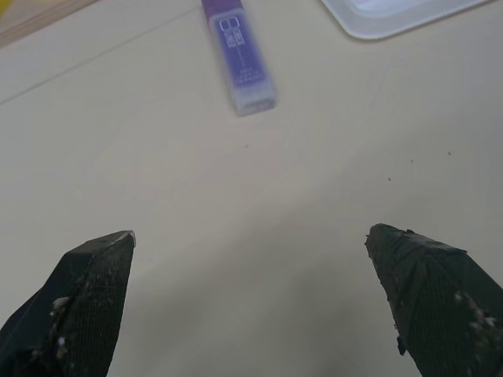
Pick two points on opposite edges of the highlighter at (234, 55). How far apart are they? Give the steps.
Physical span ~ 2.2 cm
Endpoints: (222, 59), (257, 48)
Span in pixels = sqrt((257 - 222)**2 + (59 - 48)**2) = 37 px
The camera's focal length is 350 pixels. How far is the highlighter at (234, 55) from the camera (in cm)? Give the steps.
Depth = focal length * physical span / span in pixels = 350 * 2.2 / 37 = 20.8 cm
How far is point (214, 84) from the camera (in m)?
0.225
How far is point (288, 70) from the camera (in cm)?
21.8
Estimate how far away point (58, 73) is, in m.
0.261
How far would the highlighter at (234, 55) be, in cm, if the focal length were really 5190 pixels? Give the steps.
Depth = focal length * physical span / span in pixels = 5190 * 2.2 / 37 = 308.6 cm
